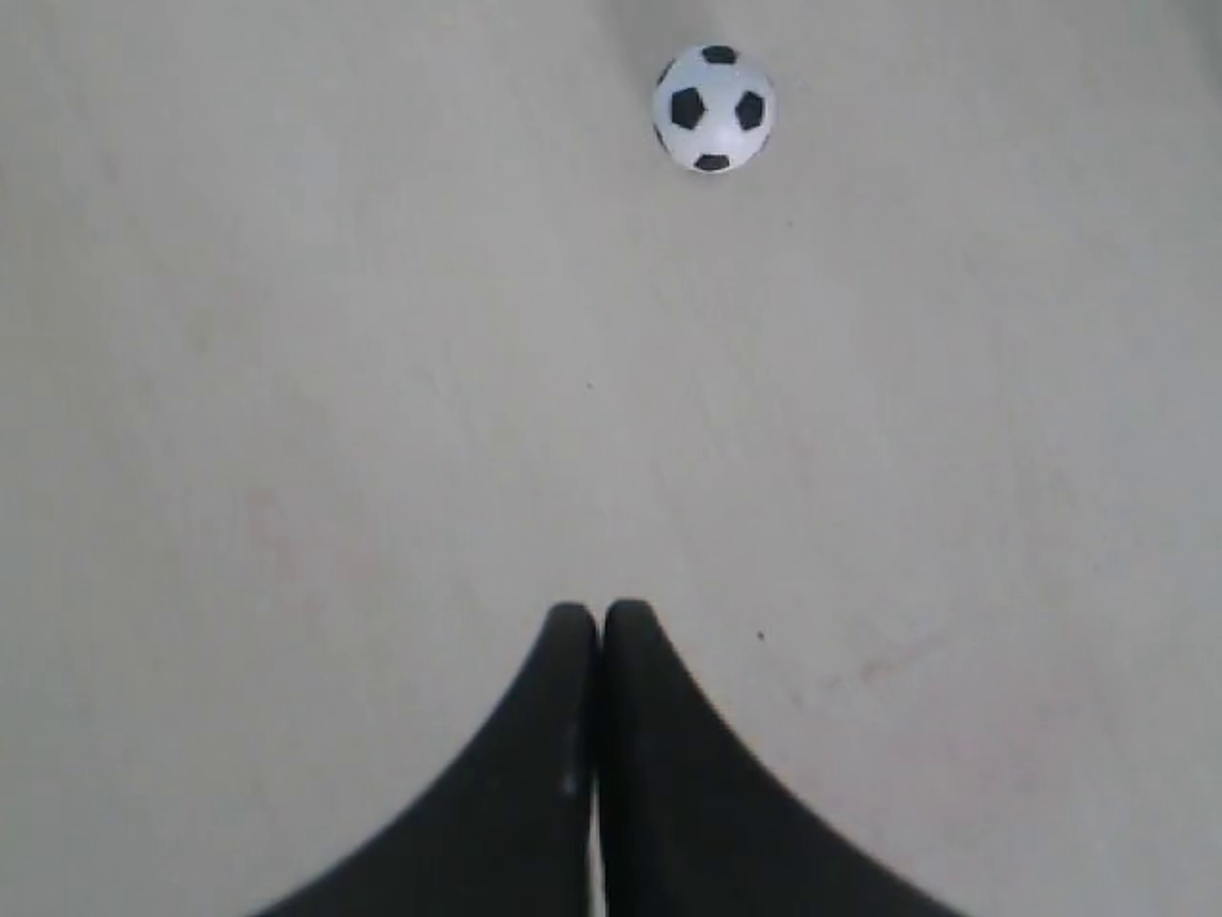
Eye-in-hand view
**Question:** How wide must the gripper open to fit around the soccer ball?
**Answer:** 3.4cm.

**Question:** The soccer ball is how far from the camera?
**Answer:** 25.6cm.

